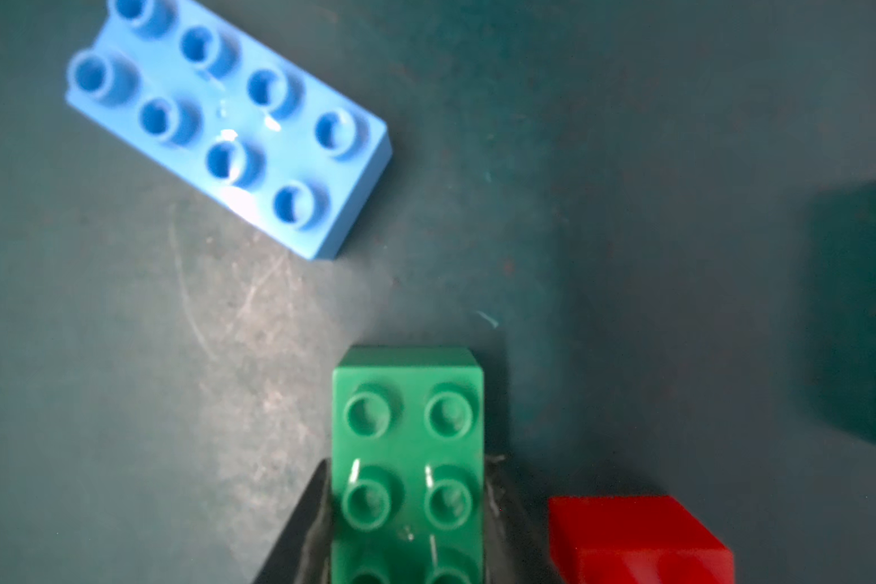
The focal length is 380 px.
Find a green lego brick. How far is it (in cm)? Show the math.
Location: (405, 393)
Opposite edges: (331, 479), (482, 479)
Size in the image = 482 − 331 = 151 px
Real size ≈ 3.2 cm
Depth = focal length × real size / size in the image = 380 × 3.2 / 151 = 8.1 cm
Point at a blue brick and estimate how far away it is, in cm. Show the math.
Location: (175, 80)
Opposite edges: (185, 180), (269, 49)
Size in the image = √((269 − 185)² + (180 − 49)²) = 156 px
Real size ≈ 3.3 cm
Depth = focal length × real size / size in the image = 380 × 3.3 / 156 = 8.0 cm
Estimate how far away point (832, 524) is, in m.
0.100
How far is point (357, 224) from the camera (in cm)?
10.4
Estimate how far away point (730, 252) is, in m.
0.101
